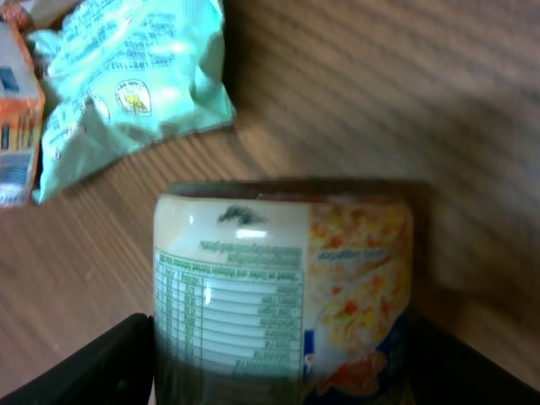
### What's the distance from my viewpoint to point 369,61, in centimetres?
12.1 cm

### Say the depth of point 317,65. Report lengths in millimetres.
129 mm

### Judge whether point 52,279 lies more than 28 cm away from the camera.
no

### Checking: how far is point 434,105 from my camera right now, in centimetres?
11.2 cm

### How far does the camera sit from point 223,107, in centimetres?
11.9 cm

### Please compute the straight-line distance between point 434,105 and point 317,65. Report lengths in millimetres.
43 mm

